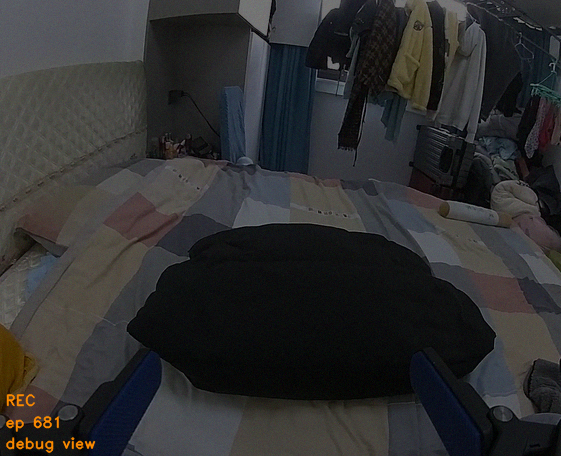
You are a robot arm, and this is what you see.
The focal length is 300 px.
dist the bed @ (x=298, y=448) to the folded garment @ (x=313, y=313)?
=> 190 millimeters.
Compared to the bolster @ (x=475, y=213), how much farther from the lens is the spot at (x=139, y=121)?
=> 162 millimeters.
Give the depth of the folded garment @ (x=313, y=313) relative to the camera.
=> 366 millimeters.
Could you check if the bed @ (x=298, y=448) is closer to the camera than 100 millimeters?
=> No.
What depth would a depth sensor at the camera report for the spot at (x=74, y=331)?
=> 419 millimeters.
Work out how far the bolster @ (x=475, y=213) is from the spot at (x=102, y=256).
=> 1311 millimeters.
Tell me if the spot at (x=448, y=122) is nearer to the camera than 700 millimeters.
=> No.
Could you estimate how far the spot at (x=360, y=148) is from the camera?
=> 2517 millimeters.
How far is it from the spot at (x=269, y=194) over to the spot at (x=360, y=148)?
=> 1769 millimeters.
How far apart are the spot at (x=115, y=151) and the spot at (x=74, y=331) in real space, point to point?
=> 882 millimeters.
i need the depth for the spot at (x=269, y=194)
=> 1026 millimeters.
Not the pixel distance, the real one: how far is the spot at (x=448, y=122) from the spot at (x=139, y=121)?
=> 1742 millimeters.
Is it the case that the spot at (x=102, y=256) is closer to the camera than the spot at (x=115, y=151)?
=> Yes.
